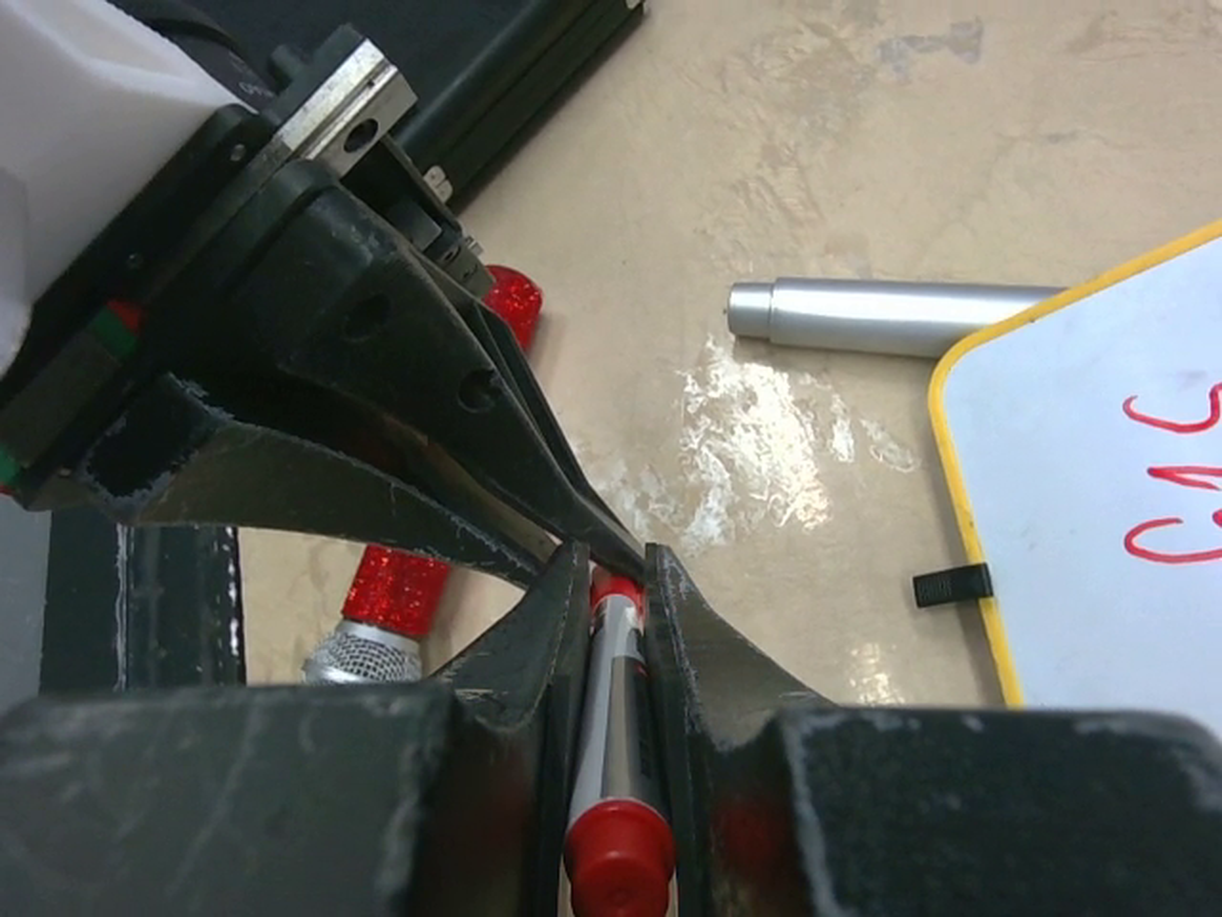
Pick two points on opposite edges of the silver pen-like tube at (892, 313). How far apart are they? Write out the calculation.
Physical span ≈ 3.1 cm
Edge pixels: (891, 351), (894, 280)
Apparent span = √((894 − 891)² + (351 − 280)²) = 71 px
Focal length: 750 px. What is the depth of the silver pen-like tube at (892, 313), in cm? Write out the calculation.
Depth = focal length × physical span ÷ apparent span = 750 × 3.1 ÷ 71 = 32.7 cm
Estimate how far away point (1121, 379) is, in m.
0.26
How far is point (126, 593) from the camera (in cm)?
39.0
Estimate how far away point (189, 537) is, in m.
0.40
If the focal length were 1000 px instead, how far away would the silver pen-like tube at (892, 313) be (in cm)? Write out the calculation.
Depth = focal length × physical span ÷ apparent span = 1000 × 3.1 ÷ 71 = 43.7 cm
